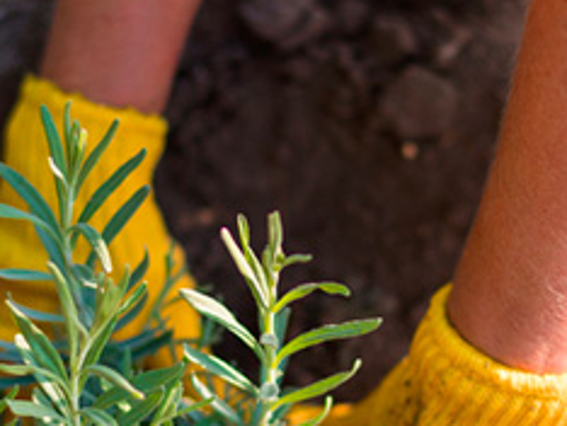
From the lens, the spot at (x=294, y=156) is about 0.922 m away.
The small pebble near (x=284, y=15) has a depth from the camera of 0.921 m.
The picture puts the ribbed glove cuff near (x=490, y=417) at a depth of 0.715 m.
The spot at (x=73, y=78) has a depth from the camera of 0.788 m.
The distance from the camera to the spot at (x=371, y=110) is 0.919 m.
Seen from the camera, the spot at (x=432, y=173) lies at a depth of 0.915 m.
